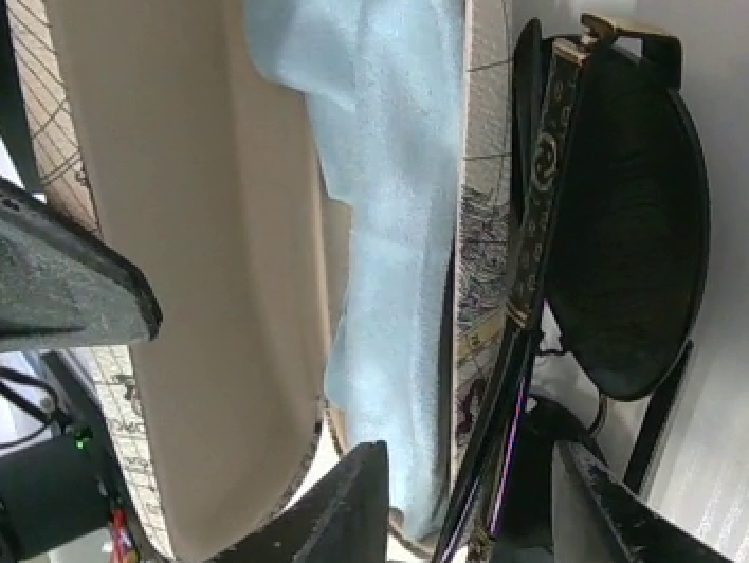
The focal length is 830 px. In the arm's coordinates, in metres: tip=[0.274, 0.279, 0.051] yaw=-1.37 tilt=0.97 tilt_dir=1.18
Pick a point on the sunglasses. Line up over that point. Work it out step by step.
Sunglasses: at (635, 255)
Spot straight below the gripper: (588, 406)
Offset right in the picture ≈ 0.017 m
Offset up in the picture ≈ 0.037 m
Picture right, in the arm's axes = (cos(yaw), sin(yaw)) = (cos(-1.37), sin(-1.37)) = (0.199, -0.980)
Picture up, in the arm's axes = (-sin(yaw), cos(yaw)) = (0.980, 0.199)
Move = offset right × picture right + offset up × picture up = 0.017 × (0.199, -0.980) + 0.037 × (0.980, 0.199) = (0.040, -0.009) m
New position = tip + move = (0.274, 0.279) + (0.040, -0.009) = (0.314, 0.270) m
Distance to move = √(0.040² + (-0.009)²) = 0.041 m
Lined up before moving (within 0.02 m)? 0.041 ≥ 0.02, so no
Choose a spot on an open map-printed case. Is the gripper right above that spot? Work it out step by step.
Open map-printed case: at (180, 168)
Spot straight below the gripper: (588, 406)
Offset right in the picture ≈ -0.063 m
Offset up in the picture ≈ 0.046 m
Picture right, in the arm's axes = (cos(yaw), sin(yaw)) = (cos(-1.37), sin(-1.37)) = (0.199, -0.980)
Picture up, in the arm's axes = (-sin(yaw), cos(yaw)) = (0.980, 0.199)
Move = offset right × picture right + offset up × picture up = -0.063 × (0.199, -0.980) + 0.046 × (0.980, 0.199) = (0.033, 0.071) m
New position = tip + move = (0.274, 0.279) + (0.033, 0.071) = (0.307, 0.350) m
Distance to move = √(0.033² + 0.071²) = 0.078 m
Lined up (within 0.02 m)? 0.078 ≥ 0.02, so no
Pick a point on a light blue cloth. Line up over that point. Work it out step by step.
Light blue cloth: at (392, 128)
Spot straight below the gripper: (588, 406)
Offset right in the picture ≈ -0.022 m
Offset up in the picture ≈ 0.056 m
Picture right, in the arm's axes = (cos(yaw), sin(yaw)) = (cos(-1.37), sin(-1.37)) = (0.199, -0.980)
Picture up, in the arm's axes = (-sin(yaw), cos(yaw)) = (0.980, 0.199)
Move = offset right × picture right + offset up × picture up = -0.022 × (0.199, -0.980) + 0.056 × (0.980, 0.199) = (0.051, 0.033) m
New position = tip + move = (0.274, 0.279) + (0.051, 0.033) = (0.325, 0.312) m
Distance to move = √(0.051² + 0.033²) = 0.061 m
Lined up before moving (within 0.02 m)? 0.061 ≥ 0.02, so no
